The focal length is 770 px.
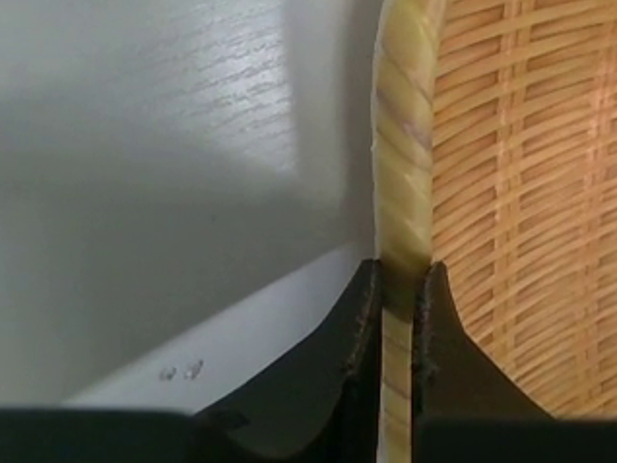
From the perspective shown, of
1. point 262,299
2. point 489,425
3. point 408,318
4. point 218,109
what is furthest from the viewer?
point 262,299

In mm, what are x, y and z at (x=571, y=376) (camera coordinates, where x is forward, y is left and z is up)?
(207, -73, -41)

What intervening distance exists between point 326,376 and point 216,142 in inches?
2.28

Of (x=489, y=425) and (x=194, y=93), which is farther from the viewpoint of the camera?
(x=194, y=93)

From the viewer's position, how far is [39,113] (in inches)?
4.69

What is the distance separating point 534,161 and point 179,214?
0.082 m

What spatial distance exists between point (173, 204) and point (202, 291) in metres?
0.019

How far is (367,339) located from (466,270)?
0.238 ft

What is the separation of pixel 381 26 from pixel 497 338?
89 millimetres

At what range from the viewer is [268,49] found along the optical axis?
0.133 metres

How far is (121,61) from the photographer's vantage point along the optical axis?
12.2 cm

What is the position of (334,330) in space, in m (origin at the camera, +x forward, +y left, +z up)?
(0.108, -0.004, -0.014)

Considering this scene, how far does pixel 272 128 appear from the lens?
0.458 feet

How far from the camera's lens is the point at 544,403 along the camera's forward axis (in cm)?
20.7

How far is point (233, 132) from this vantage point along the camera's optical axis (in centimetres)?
13.6

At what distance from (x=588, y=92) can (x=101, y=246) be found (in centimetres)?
11.1

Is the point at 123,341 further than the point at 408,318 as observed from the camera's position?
Yes

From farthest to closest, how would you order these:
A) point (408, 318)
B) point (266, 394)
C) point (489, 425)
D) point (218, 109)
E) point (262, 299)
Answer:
point (262, 299) > point (218, 109) > point (408, 318) > point (266, 394) > point (489, 425)

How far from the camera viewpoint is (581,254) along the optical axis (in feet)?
0.625

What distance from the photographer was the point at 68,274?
5.20 inches

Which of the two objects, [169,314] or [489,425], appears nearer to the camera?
[489,425]

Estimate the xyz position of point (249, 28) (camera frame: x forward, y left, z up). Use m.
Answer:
(0.130, 0.010, 0.034)

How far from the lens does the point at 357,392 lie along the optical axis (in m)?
0.086
